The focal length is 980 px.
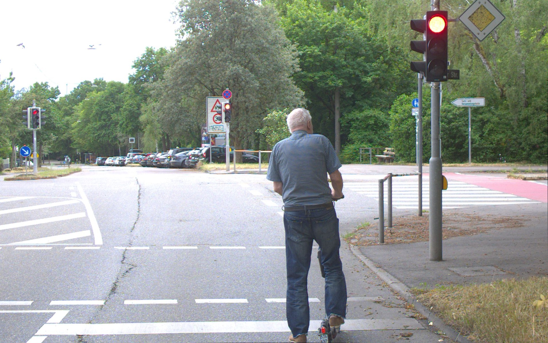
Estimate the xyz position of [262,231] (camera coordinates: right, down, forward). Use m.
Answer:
(-0.17, 1.10, 17.05)

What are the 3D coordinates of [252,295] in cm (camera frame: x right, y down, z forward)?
(-20, 131, 1013)

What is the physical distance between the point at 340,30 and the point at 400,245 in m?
46.7

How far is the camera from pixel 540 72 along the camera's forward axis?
1651 inches

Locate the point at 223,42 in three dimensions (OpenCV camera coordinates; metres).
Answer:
(-2.64, -6.75, 52.94)

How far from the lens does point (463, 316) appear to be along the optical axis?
8044 mm

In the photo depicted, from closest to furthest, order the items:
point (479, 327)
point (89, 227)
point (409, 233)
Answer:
point (479, 327) → point (409, 233) → point (89, 227)

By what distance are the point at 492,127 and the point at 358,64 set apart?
59.2 feet

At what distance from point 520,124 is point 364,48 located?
1937 centimetres

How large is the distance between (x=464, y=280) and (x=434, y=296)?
1.18 metres

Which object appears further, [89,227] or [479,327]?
[89,227]

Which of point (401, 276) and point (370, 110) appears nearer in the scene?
point (401, 276)

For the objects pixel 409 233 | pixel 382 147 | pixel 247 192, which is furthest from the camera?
pixel 382 147

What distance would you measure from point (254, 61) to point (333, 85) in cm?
665

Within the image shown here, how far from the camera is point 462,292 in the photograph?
369 inches

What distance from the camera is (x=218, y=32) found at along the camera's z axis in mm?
55666

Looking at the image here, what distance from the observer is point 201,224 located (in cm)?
1798

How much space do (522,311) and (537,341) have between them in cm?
81

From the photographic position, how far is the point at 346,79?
200 feet

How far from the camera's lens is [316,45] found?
202 feet

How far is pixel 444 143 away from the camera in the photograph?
147 ft

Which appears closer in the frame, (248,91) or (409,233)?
(409,233)

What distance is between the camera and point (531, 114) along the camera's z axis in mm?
43718
